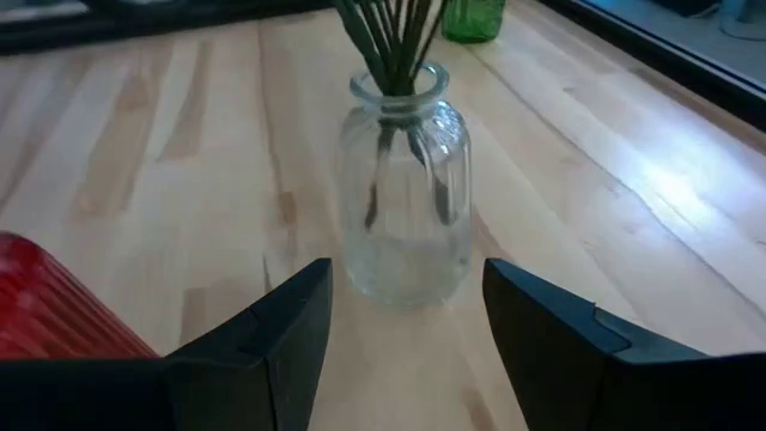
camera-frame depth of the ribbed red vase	8.8 cm
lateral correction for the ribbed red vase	left
